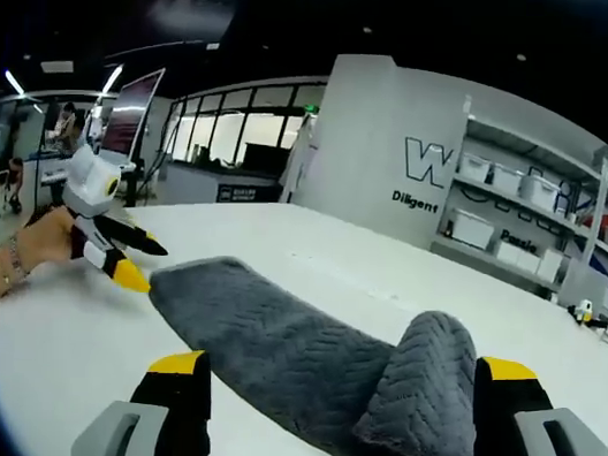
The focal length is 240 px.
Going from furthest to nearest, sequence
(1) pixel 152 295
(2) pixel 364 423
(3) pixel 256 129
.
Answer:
(3) pixel 256 129 → (1) pixel 152 295 → (2) pixel 364 423

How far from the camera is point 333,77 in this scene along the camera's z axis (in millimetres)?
2659

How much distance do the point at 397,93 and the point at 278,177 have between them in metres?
1.757

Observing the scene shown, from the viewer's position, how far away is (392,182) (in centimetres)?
253.8

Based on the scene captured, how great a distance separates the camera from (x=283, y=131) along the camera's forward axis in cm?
389.9

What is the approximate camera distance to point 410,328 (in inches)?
8.40

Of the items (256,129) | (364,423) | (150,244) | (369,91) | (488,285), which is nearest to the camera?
(364,423)

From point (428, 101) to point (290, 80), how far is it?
2.487 meters

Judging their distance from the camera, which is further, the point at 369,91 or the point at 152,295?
the point at 369,91

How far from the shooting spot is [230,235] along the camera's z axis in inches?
22.12

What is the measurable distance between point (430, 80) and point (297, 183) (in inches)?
79.83

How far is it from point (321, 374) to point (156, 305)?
207mm

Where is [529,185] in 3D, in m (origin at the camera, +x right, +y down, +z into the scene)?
(1.843, -0.412, 1.363)

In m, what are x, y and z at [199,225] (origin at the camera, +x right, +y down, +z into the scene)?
(-0.267, -0.011, 0.584)

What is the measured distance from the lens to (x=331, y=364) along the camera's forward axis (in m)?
0.210

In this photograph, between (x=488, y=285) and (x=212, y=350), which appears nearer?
(x=212, y=350)

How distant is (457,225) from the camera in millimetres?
1854

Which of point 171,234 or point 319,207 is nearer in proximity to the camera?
point 171,234

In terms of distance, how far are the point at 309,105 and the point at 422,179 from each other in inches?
88.81

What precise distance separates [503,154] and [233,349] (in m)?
2.824

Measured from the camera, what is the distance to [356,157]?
2.664m

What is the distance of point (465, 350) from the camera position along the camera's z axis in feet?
0.588

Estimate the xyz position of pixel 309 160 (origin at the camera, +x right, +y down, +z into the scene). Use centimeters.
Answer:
(4.8, -79.0, 279.0)
